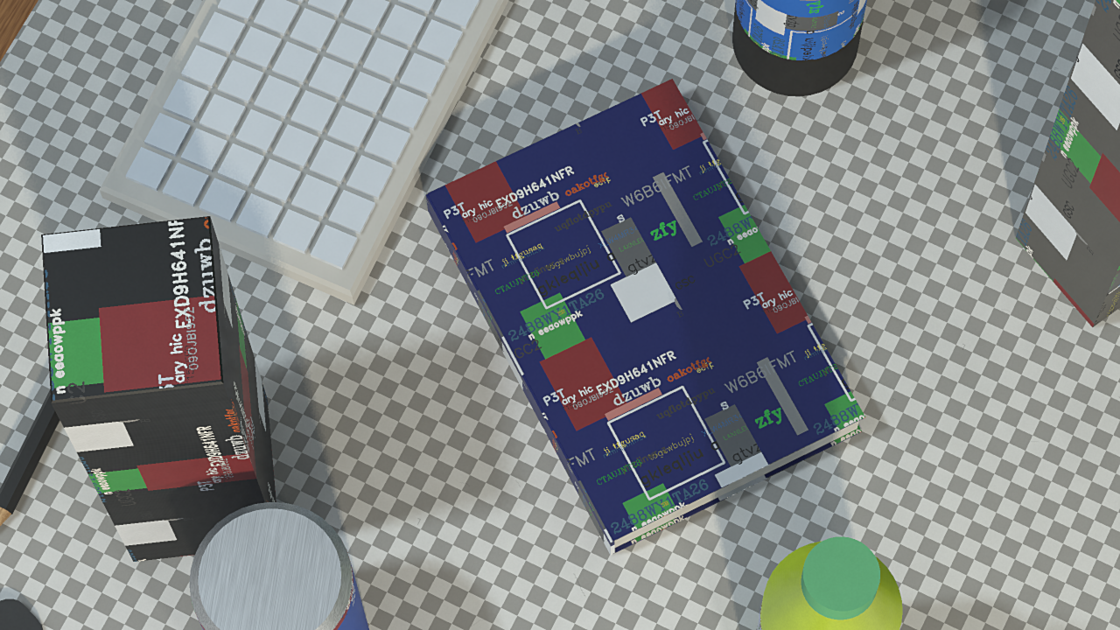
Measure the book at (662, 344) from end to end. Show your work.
True span ≈ 18.7 cm
Endpoints: (551, 135), (740, 491)
Span in pixels = √((740 − 551)² + (491 − 135)²) = 403 px
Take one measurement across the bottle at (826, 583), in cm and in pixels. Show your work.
True span ≈ 5.2 cm
Endpoints: (766, 583), (896, 583)
Span in pixels = 896 − 766 = 130 px
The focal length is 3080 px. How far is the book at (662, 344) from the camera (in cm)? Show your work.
Distance = focal length × true span / span in pixels = 3080 × 18.7 / 403 = 142.9 cm
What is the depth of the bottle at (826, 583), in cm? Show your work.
Distance = focal length × true span / span in pixels = 3080 × 5.2 / 130 = 123.2 cm
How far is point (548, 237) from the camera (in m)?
1.405
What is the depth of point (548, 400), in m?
1.377
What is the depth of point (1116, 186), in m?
1.286
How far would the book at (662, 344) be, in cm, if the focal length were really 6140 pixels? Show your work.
Distance = focal length × true span / span in pixels = 6140 × 18.7 / 403 = 284.9 cm
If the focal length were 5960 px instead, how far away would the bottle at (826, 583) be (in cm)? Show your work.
Distance = focal length × true span / span in pixels = 5960 × 5.2 / 130 = 238.4 cm
